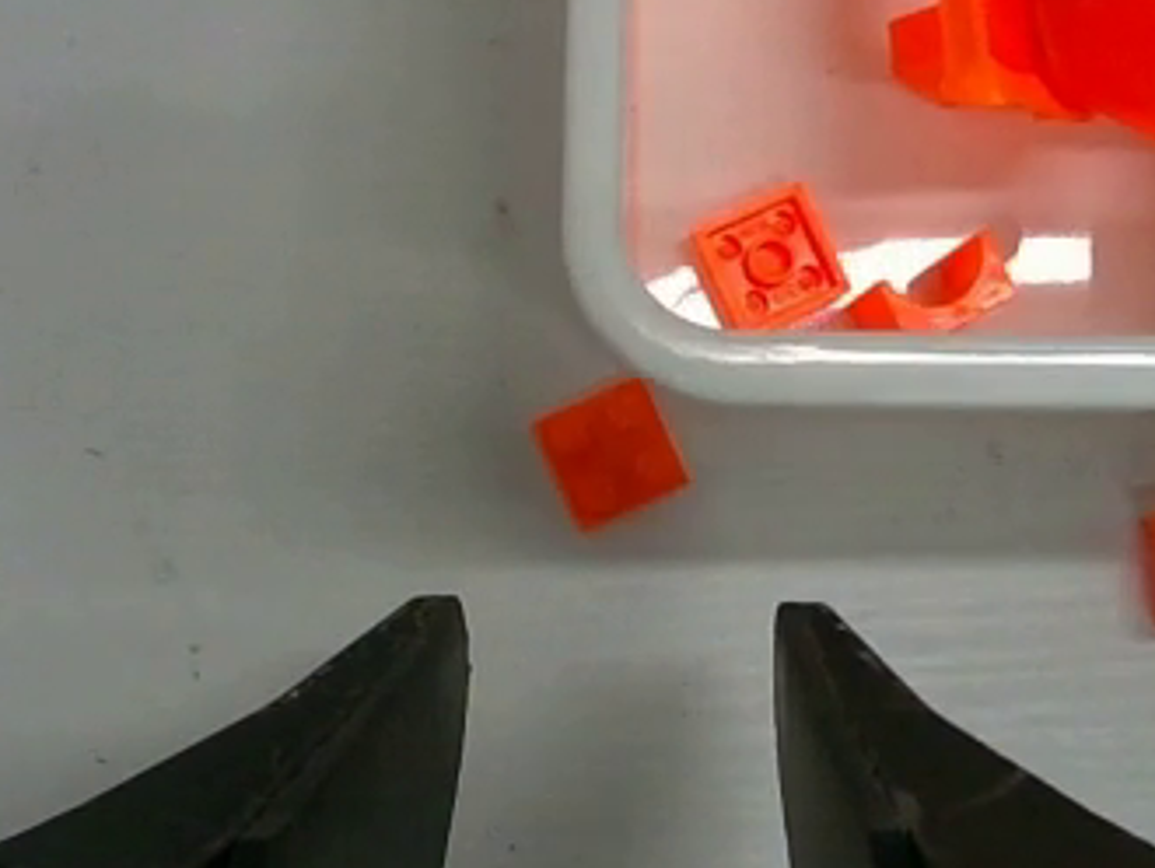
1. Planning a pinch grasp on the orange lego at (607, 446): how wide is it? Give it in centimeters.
1.6 cm
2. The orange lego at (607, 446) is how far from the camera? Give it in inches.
7.0 in
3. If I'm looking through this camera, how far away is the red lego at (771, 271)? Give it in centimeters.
17.8 cm
